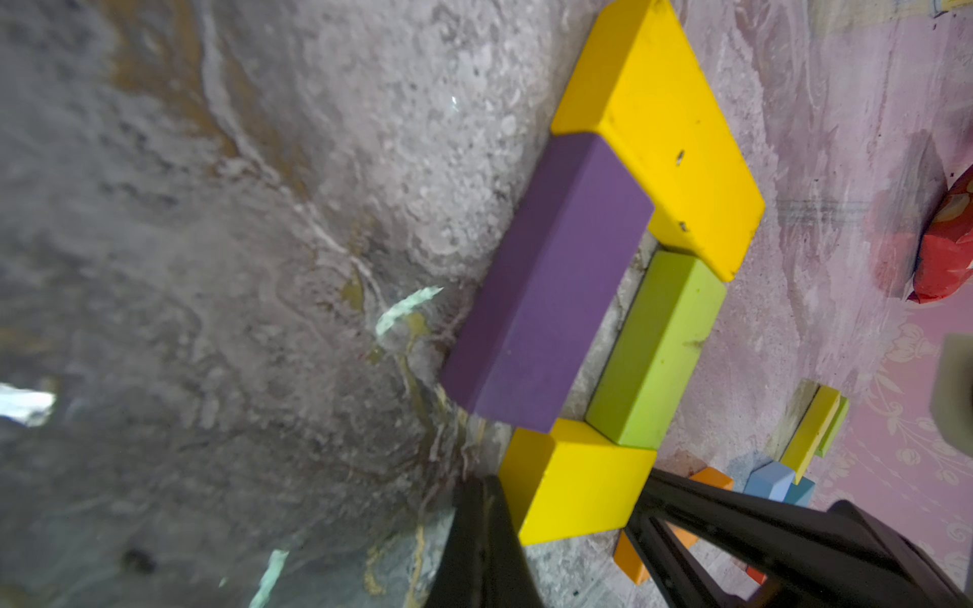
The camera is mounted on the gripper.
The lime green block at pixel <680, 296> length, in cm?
5.9 cm
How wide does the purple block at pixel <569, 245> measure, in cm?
3.1 cm
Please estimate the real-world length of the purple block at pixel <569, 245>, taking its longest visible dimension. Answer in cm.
5.9 cm
